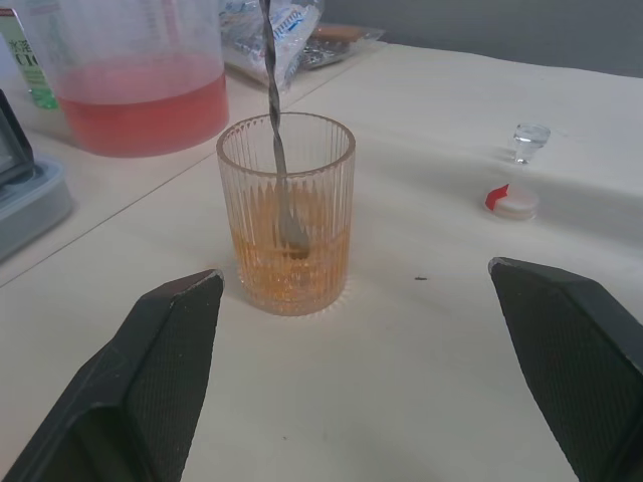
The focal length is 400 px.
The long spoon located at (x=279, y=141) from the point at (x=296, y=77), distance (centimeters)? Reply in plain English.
Around 35.2 centimetres, point to point.
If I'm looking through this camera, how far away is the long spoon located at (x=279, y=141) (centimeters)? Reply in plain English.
It's about 22.8 centimetres away.
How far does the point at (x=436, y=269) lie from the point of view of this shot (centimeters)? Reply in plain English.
Depth: 25.6 centimetres.
